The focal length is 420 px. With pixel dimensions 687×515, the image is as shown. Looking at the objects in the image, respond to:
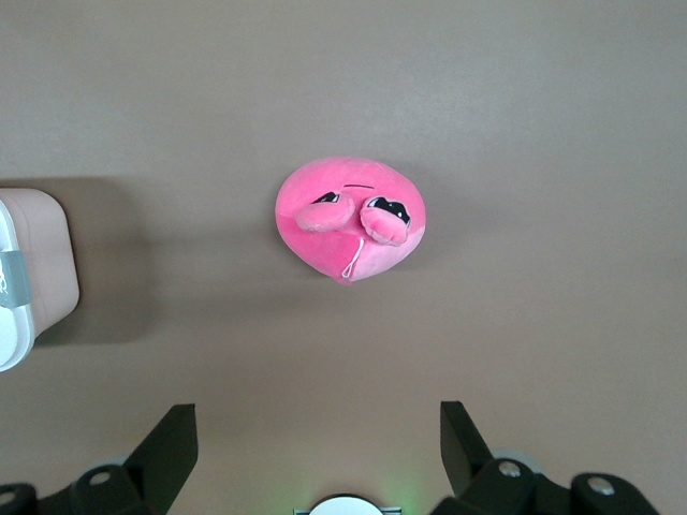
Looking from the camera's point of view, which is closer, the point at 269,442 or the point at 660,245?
the point at 660,245

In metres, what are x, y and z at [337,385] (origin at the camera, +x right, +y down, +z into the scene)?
(-0.013, 0.201, 0.661)

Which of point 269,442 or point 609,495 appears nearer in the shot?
point 609,495

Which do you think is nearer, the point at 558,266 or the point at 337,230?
the point at 337,230

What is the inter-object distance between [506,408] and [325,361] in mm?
299

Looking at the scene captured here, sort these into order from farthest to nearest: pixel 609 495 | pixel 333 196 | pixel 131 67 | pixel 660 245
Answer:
pixel 660 245
pixel 131 67
pixel 333 196
pixel 609 495

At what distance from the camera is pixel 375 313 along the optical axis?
632 mm

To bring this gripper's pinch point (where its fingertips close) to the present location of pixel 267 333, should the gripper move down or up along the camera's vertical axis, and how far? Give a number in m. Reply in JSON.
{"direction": "down", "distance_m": 0.055}

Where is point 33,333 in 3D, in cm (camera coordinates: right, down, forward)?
(-39.1, 9.3, 51.6)

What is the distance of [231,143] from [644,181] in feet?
1.911

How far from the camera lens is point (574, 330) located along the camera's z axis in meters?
0.630

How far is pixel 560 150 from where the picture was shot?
22.50 inches

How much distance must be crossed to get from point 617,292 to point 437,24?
46.3cm

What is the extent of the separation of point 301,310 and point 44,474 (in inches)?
21.48

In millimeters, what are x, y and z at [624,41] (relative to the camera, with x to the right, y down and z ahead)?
(364, -286, 539)

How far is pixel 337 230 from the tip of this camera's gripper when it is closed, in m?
0.304

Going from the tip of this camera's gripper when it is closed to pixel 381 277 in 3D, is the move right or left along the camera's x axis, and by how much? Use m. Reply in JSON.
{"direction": "right", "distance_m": 0.064}

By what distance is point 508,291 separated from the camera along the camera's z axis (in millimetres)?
618

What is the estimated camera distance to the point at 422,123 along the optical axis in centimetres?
56.8

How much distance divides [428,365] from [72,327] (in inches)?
22.24

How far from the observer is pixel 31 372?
670 mm

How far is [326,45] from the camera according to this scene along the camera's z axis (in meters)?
0.548

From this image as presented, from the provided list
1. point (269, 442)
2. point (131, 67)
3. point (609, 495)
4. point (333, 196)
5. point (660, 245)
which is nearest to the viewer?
point (609, 495)

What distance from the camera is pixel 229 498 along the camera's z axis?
28.11 inches

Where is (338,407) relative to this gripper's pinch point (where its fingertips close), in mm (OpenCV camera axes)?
(-1, 179, 505)

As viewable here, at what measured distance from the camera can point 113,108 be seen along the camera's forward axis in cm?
57.4

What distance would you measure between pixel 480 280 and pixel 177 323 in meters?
0.467
